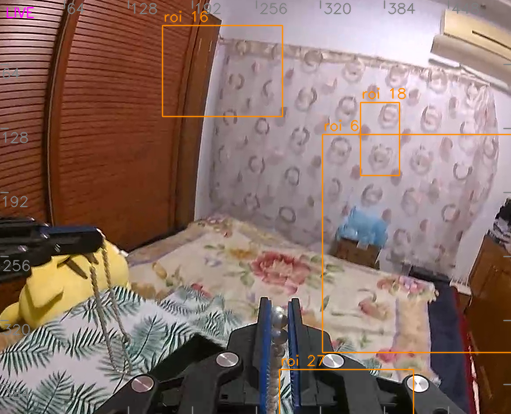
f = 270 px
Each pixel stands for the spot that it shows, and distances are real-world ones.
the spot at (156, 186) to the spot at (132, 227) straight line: 0.8 ft
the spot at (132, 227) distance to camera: 4.0 ft
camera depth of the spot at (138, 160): 3.8 ft
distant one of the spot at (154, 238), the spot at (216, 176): the spot at (216, 176)
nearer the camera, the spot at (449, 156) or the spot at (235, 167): the spot at (449, 156)
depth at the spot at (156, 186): 4.3 ft
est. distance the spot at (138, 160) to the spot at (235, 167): 4.1 ft
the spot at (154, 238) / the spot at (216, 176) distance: 3.8 ft
